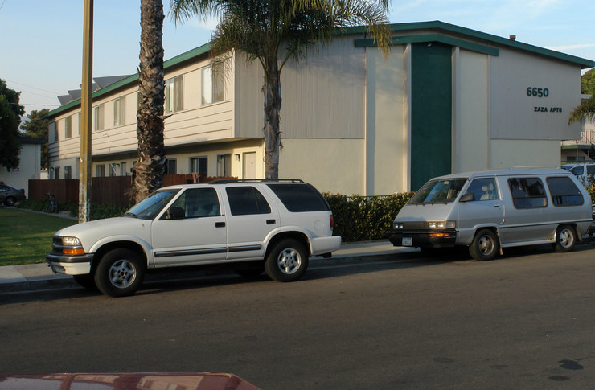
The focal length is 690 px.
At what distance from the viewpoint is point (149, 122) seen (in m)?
15.3

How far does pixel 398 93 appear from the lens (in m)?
24.2

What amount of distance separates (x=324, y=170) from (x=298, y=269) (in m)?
11.0

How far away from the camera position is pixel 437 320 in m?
8.80

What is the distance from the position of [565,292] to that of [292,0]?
1069 cm

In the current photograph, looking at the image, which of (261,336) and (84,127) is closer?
(261,336)

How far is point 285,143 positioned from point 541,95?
11245 millimetres

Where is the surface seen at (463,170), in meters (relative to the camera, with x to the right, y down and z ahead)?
(6.17, -0.92, 25.34)

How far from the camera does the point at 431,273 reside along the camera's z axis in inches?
522

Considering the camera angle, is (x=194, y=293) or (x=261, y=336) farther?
(x=194, y=293)

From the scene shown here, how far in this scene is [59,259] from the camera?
1116 cm

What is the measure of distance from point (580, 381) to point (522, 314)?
2851 millimetres

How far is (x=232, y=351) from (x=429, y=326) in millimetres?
2504

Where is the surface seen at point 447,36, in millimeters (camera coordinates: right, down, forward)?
(5472, -5783, 24800)

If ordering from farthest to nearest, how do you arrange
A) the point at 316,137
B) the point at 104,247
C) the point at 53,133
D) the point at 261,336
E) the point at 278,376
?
the point at 53,133
the point at 316,137
the point at 104,247
the point at 261,336
the point at 278,376

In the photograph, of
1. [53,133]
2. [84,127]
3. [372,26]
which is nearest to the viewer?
[84,127]

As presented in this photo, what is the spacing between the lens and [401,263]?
49.7ft

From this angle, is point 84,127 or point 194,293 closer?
point 194,293

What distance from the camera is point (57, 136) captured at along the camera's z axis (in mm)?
47237

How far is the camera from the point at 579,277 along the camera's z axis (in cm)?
1198

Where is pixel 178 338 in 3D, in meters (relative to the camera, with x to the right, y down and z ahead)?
(-1.38, 1.67, 8.25)

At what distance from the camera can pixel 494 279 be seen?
12174mm

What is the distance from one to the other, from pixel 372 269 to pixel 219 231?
3688 millimetres
